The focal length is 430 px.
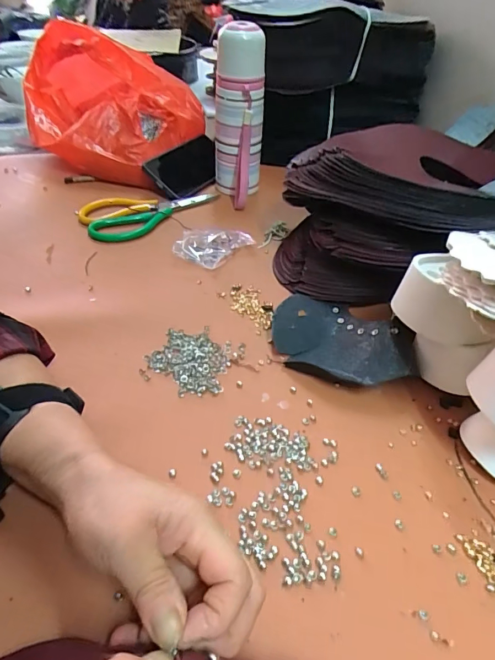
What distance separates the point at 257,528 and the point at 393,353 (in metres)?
0.18

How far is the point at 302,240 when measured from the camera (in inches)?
19.94

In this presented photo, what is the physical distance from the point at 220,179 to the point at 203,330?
311 millimetres

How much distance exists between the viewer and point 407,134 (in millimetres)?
490

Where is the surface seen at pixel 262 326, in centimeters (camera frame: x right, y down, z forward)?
(1.5, -0.4, 43.5)

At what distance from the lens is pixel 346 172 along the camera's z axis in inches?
16.90

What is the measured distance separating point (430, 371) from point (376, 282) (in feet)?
0.37

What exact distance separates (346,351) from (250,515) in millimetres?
176

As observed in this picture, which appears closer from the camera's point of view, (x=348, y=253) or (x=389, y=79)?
(x=348, y=253)

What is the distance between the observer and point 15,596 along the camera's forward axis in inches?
9.91

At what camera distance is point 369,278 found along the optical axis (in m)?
0.44

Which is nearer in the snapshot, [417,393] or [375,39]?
[417,393]

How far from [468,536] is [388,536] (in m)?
0.06

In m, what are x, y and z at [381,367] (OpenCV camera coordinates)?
(0.114, 0.032, 0.366)

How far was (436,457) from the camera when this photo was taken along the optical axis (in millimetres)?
338

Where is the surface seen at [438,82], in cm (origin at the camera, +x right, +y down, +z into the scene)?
(28.5, -36.8, 63.7)

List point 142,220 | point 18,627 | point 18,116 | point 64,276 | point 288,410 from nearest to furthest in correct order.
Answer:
point 18,627, point 288,410, point 64,276, point 142,220, point 18,116

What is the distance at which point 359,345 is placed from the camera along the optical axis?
0.40 metres

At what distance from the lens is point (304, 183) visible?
1.539ft

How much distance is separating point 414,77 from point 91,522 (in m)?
0.71

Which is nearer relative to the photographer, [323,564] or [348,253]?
[323,564]

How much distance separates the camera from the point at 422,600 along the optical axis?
26.2 centimetres

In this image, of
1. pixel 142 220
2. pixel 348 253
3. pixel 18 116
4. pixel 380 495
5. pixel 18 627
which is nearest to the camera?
pixel 18 627
